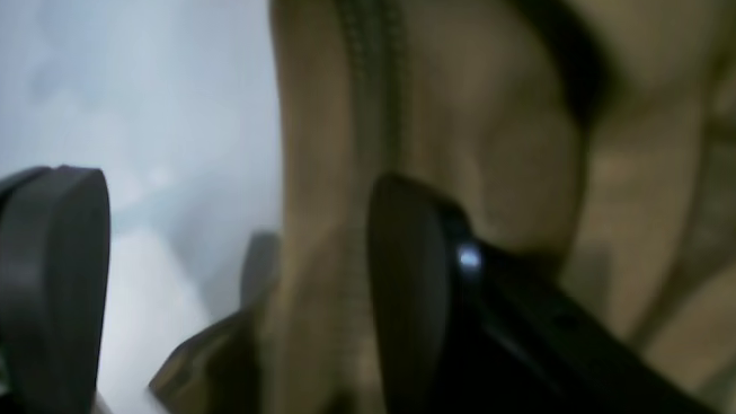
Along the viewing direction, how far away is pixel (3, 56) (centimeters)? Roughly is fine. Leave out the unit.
28

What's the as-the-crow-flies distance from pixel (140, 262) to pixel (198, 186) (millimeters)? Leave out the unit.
42

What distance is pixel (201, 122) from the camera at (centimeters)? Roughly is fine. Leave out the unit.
22

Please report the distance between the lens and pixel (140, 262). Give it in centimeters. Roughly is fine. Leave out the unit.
23

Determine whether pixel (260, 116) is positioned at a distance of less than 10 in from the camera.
yes

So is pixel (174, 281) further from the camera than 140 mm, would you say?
yes

